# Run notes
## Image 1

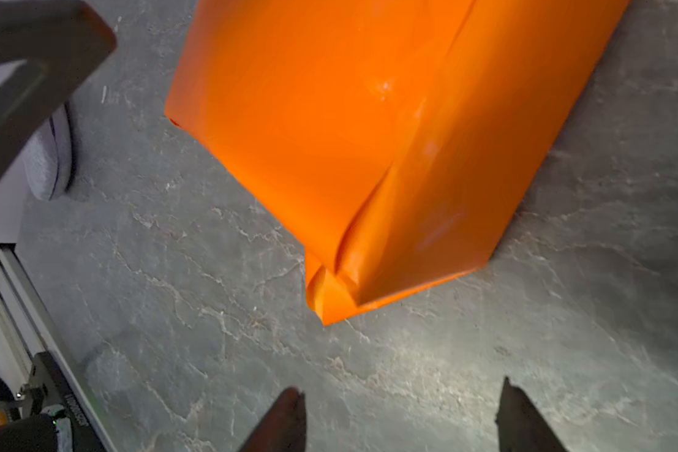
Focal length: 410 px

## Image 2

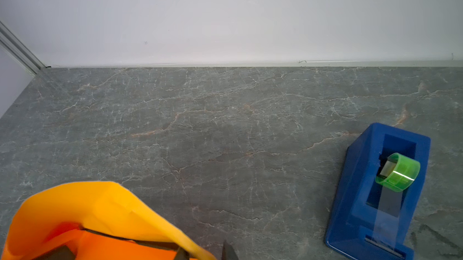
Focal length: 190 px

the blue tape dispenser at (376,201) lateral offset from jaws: right by 0.195 m
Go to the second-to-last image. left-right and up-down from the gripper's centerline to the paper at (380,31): left by 0.004 m / up by 0.070 m
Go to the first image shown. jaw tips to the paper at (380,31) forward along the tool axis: 0.052 m
